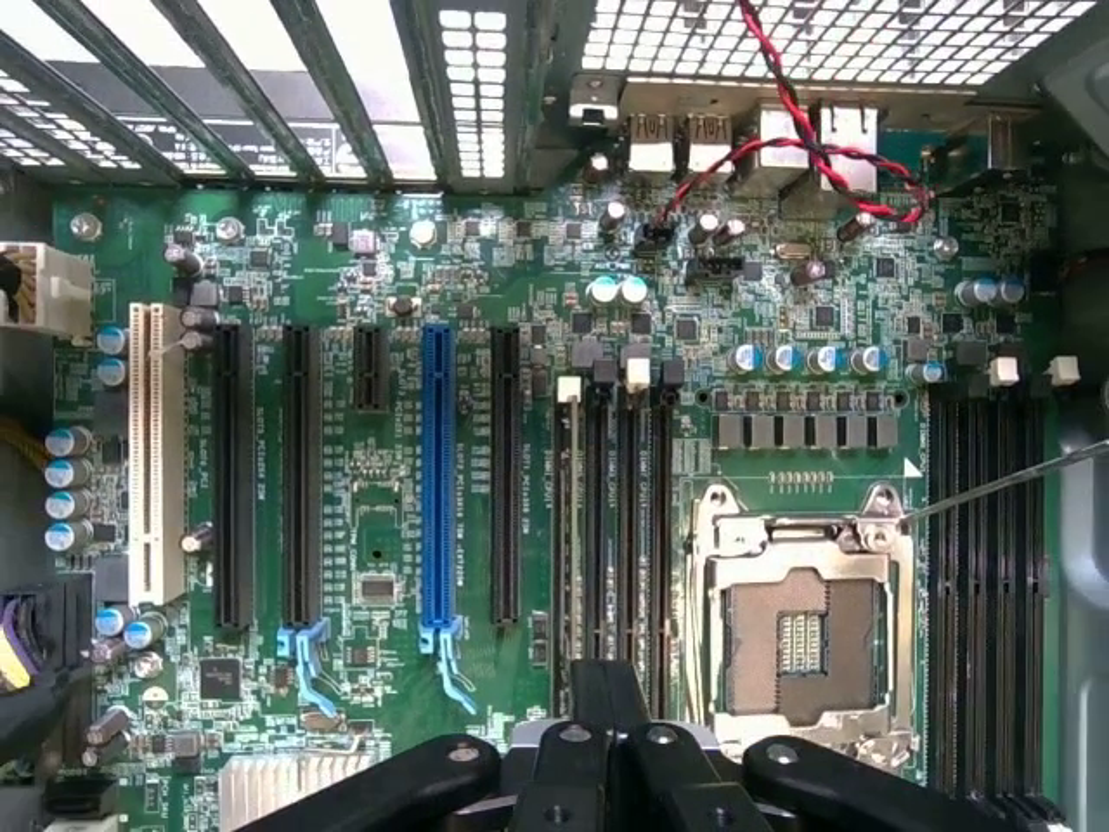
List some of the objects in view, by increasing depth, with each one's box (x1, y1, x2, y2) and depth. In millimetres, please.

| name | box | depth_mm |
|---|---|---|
| white plastic connector | [0, 241, 94, 341] | 186 |
| white PCI slot | [128, 303, 185, 605] | 193 |
| silver capacitor | [43, 426, 94, 458] | 196 |
| silver capacitor | [163, 243, 203, 277] | 197 |
| white plastic connector | [626, 357, 650, 393] | 200 |
| silver capacitor | [87, 705, 132, 747] | 202 |
| blue expansion slot | [419, 324, 477, 714] | 204 |
| black expansion slot | [211, 322, 256, 629] | 206 |
| white plastic connector | [989, 357, 1021, 387] | 207 |
| silver capacitor | [688, 213, 721, 246] | 208 |
| black expansion slot | [282, 324, 322, 627] | 208 |
| white plastic connector | [1048, 355, 1081, 388] | 209 |
| silver capacitor | [712, 218, 747, 246] | 209 |
| black expansion slot | [352, 324, 392, 413] | 209 |
| white plastic connector | [556, 376, 582, 404] | 211 |
| black expansion slot | [490, 326, 523, 626] | 212 |
| green motherboard | [55, 184, 1055, 832] | 214 |
| black memory slot | [615, 392, 643, 664] | 215 |
| black memory slot | [582, 385, 610, 659] | 216 |
| black memory slot | [648, 392, 674, 719] | 217 |

